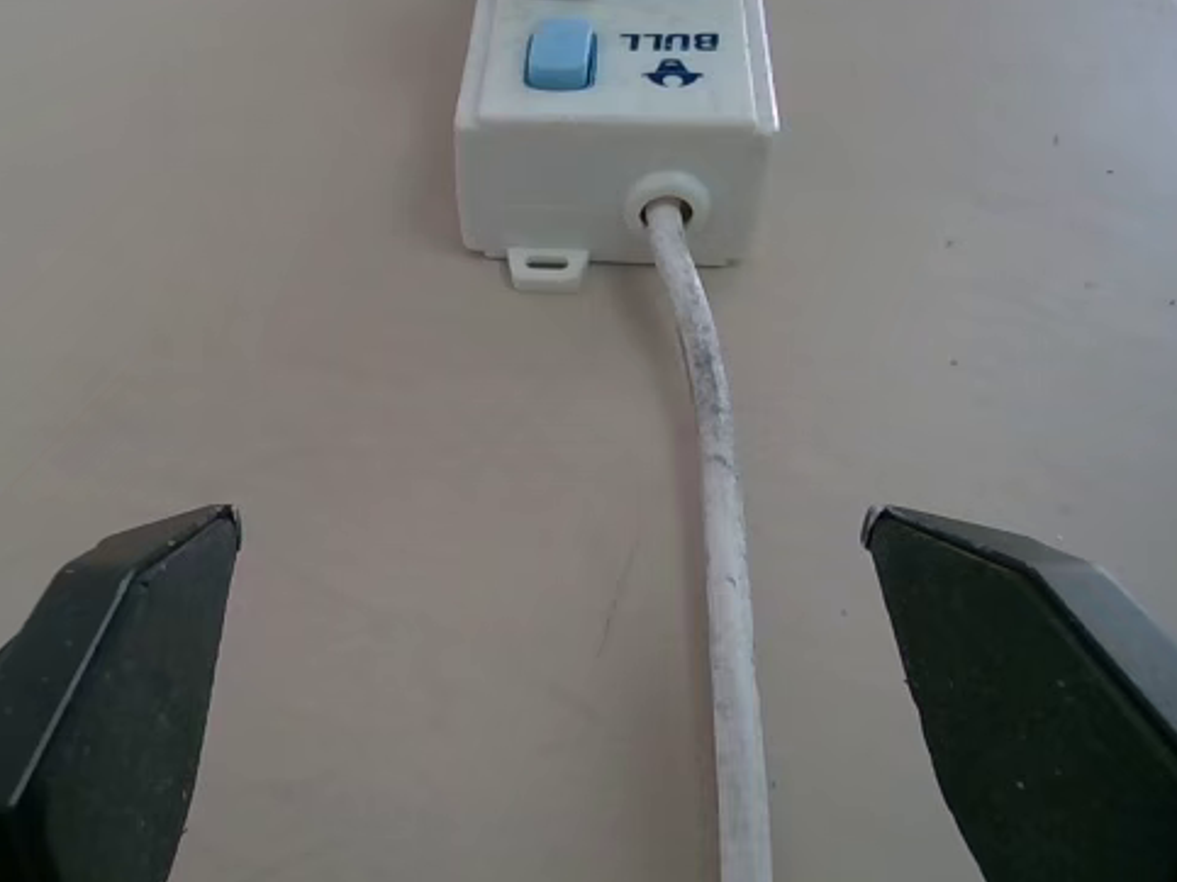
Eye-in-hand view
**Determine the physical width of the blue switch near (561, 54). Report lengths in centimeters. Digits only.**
1.2

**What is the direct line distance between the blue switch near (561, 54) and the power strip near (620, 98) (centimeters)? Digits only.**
1.3

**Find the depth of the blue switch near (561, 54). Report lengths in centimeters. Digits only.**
16.9

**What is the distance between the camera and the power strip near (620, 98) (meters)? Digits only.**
0.167

